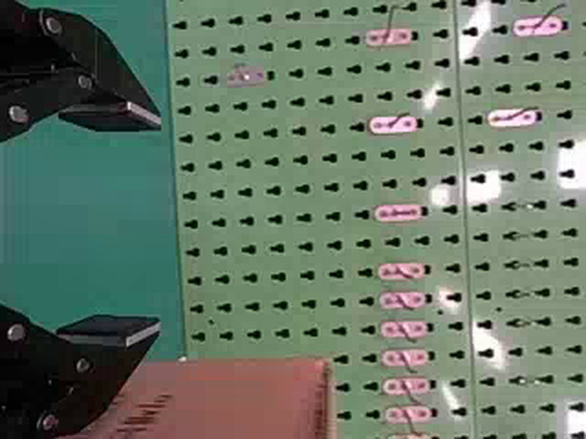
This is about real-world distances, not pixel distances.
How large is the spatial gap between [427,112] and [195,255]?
1.637 ft

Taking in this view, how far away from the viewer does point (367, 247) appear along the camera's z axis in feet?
2.304

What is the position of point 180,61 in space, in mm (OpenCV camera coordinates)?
(-204, -290, 744)

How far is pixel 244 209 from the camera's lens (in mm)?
731

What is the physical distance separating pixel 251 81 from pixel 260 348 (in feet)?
1.601

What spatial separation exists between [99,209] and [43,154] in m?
0.116

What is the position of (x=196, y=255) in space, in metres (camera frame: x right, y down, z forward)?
(-0.178, 0.067, 0.759)

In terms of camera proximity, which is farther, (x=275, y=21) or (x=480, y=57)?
(x=275, y=21)

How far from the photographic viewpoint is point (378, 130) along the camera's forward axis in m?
0.693

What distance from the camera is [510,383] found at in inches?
26.44

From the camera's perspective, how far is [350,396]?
0.712 metres

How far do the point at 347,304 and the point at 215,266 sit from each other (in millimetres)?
251

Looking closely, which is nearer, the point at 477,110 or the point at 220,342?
the point at 477,110

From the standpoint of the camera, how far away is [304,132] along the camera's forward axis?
0.720 m

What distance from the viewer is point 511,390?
0.671m

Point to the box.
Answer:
(242, 394)

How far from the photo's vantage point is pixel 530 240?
66.2 cm
